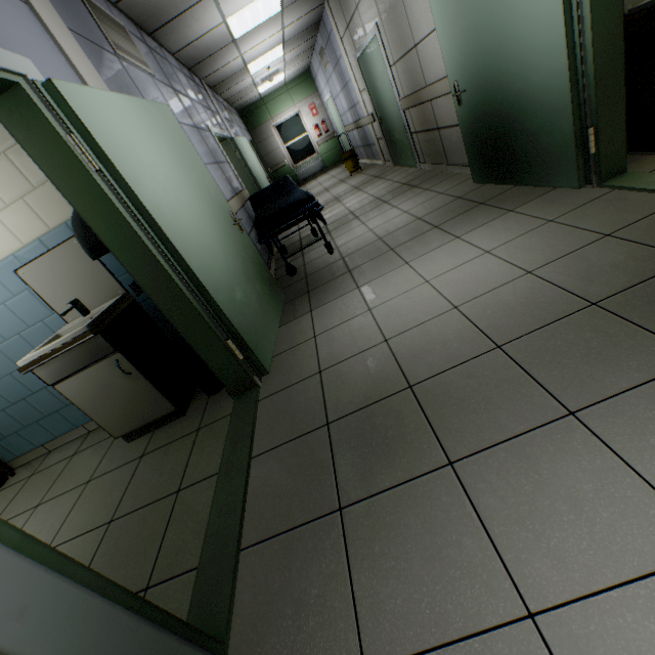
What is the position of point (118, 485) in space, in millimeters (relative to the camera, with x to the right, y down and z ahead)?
(-1465, 1107, 2293)

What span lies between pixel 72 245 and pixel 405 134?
551cm

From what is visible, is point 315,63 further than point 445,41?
Yes

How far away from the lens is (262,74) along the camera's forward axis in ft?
29.6

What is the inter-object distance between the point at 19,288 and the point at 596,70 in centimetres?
442

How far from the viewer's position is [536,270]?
2.07m

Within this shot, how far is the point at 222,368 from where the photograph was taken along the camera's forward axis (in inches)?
92.4

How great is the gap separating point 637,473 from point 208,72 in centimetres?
877

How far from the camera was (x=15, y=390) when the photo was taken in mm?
2986

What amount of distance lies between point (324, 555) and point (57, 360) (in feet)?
7.19

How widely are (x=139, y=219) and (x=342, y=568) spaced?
201 cm

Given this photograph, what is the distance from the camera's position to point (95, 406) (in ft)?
8.12

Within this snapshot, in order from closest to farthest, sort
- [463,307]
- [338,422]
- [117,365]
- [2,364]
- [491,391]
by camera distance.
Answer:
[491,391], [338,422], [463,307], [117,365], [2,364]

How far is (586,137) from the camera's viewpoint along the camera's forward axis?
2389 mm

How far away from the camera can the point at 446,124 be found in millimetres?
4320

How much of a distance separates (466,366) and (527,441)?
0.50 meters

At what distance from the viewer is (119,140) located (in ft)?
6.26

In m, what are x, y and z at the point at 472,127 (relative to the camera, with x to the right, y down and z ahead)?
(1.49, -2.06, 3.38)

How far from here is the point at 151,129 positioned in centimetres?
236

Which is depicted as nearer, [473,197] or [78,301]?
[78,301]

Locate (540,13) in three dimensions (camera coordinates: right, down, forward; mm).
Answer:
(1423, -2091, 2184)

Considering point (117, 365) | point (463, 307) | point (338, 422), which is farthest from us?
point (117, 365)

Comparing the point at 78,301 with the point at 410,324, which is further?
the point at 78,301
